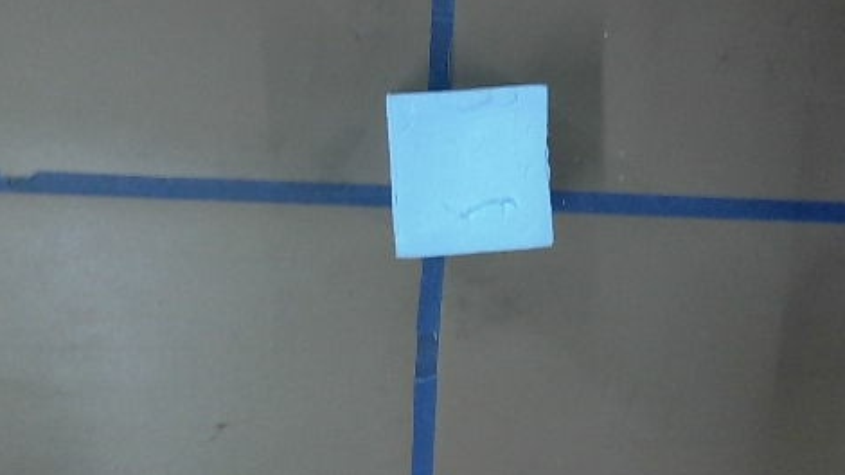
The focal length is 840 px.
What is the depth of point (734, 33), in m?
0.37
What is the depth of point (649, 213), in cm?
37.8
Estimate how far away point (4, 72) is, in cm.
35.7
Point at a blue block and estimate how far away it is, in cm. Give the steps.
Pixel: (466, 148)
Edges: (466, 90), (475, 252)
Span in the image = √((475 - 466)² + (252 - 90)²) = 162 px
Physical span ≈ 6.1 cm
Depth = focal length × physical span / span in the image = 840 × 6.1 / 162 = 31.6 cm
